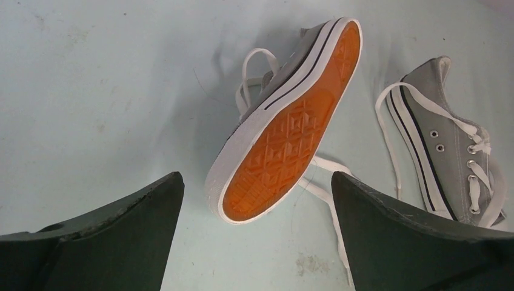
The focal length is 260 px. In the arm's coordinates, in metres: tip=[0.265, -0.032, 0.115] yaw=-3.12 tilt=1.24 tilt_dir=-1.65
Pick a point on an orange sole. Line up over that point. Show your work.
Orange sole: pixel (270, 171)
Going straight down, the gripper lands at: (234, 192)
Offset right in the picture ≈ 0.031 m
Offset up in the picture ≈ 0.021 m
Picture right, in the arm's axes = (cos(yaw), sin(yaw)) = (cos(-3.12), sin(-3.12)) = (-1.000, -0.022)
Picture up, in the arm's axes = (-sin(yaw), cos(yaw)) = (0.022, -1.000)
Move = offset right × picture right + offset up × picture up = 0.031 × (-1.000, -0.022) + 0.021 × (0.022, -1.000) = (-0.031, -0.022) m
Goal = tip + move = (0.265, -0.032) + (-0.031, -0.022) = (0.234, -0.054) m
Length of the move = √((-0.031)² + (-0.022)²) = 0.038 m
Already lined up (within 0.02 m)? 0.038 ≥ 0.02, so no
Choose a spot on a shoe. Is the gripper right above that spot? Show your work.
Shoe: pixel (463, 186)
Going straight down, the gripper lands at: (234, 192)
Offset right in the picture ≈ 0.256 m
Offset up in the picture ≈ 0.019 m
Picture right, in the arm's axes = (cos(yaw), sin(yaw)) = (cos(-3.12), sin(-3.12)) = (-1.000, -0.022)
Picture up, in the arm's axes = (-sin(yaw), cos(yaw)) = (0.022, -1.000)
Move = offset right × picture right + offset up × picture up = 0.256 × (-1.000, -0.022) + 0.019 × (0.022, -1.000) = (-0.256, -0.025) m
Goal = tip + move = (0.265, -0.032) + (-0.256, -0.025) = (0.009, -0.057) m
Length of the move = √((-0.256)² + (-0.025)²) = 0.257 m
Lined up (within 0.02 m)? 0.257 ≥ 0.02, so no
